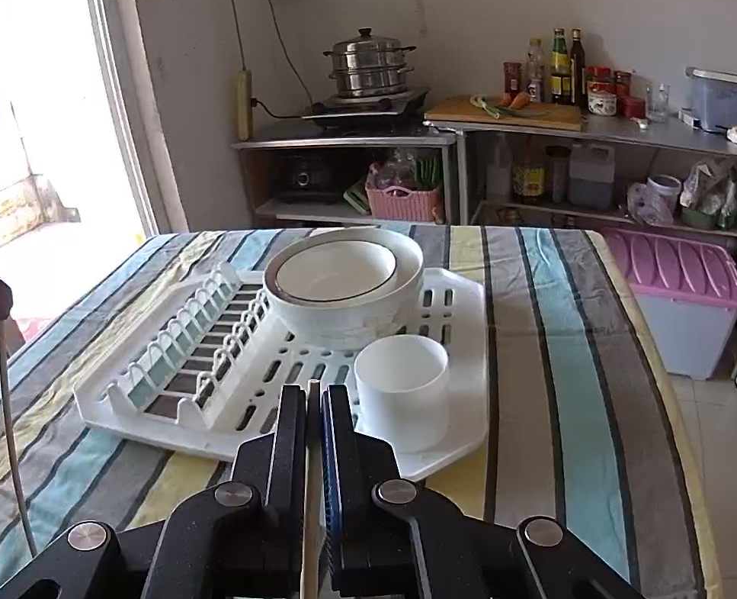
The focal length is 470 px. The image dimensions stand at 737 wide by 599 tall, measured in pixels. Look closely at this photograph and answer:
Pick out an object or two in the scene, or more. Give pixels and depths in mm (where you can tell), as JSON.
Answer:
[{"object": "cup", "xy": [401, 381]}, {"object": "lidded pink box", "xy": [685, 282], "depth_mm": 1140}]

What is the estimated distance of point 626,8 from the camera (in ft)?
3.78

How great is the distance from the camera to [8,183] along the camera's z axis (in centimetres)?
280.1

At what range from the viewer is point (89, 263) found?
2.40m

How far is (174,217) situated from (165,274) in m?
0.80

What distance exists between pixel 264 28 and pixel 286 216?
2.312 feet

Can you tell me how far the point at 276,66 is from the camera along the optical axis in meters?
1.56

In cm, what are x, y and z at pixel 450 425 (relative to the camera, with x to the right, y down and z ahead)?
(6.4, 9.5, 34.6)

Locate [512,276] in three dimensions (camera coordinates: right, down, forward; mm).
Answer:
(175, -26, 549)

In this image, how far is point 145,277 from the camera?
0.64 metres

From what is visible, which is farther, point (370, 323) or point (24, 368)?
point (24, 368)

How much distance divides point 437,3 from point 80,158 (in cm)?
226.9

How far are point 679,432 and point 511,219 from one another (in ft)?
4.47

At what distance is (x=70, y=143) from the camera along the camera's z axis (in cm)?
238.9

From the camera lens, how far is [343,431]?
10.2cm

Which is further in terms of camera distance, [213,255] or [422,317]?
[213,255]

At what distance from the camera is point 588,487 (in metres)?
0.30

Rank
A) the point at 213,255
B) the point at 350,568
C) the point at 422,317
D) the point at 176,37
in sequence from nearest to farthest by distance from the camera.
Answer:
the point at 350,568, the point at 422,317, the point at 213,255, the point at 176,37
